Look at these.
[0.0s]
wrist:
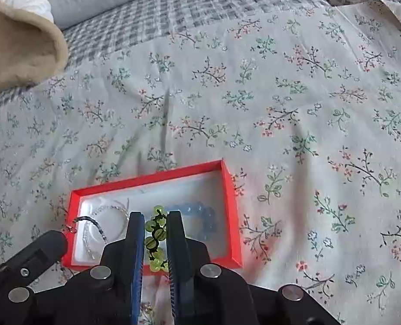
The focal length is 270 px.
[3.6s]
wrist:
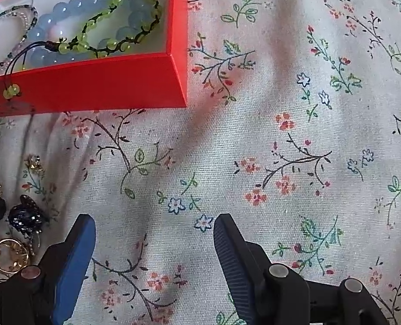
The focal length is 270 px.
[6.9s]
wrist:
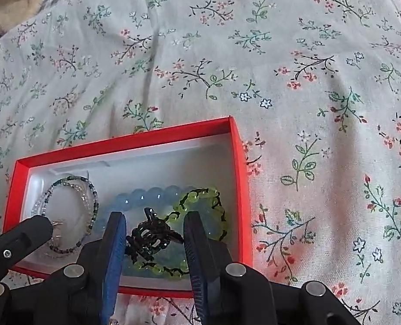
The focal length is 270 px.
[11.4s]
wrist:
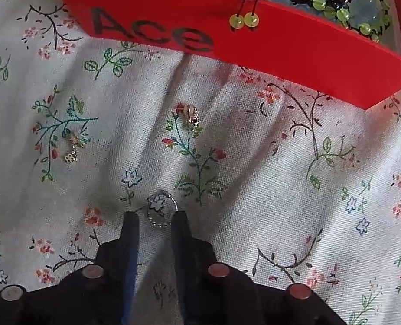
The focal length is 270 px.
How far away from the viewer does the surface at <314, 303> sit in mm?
Depth: 65 millimetres.

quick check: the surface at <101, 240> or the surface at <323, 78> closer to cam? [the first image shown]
The surface at <101, 240> is nearer.

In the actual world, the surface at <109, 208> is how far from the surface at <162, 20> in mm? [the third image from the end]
Roughly 106 millimetres.

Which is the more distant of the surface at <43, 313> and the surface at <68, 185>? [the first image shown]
The more distant is the surface at <68, 185>.

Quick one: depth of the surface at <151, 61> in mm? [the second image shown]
103 millimetres from the camera.

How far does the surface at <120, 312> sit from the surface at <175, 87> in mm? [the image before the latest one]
approx 200 millimetres

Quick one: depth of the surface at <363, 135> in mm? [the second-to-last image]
I'd say 173 millimetres.

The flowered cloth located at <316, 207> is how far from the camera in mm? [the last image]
Looks like 127 millimetres.

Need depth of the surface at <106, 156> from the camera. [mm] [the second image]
Maybe 146 millimetres.

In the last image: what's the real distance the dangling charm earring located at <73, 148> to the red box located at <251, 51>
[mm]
roughly 107 millimetres

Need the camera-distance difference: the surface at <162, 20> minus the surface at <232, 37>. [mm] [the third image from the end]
Looks like -46 millimetres.

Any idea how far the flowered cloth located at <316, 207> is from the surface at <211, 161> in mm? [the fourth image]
Close to 60 millimetres.

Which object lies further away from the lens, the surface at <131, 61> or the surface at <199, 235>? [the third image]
The surface at <131, 61> is the farther one.

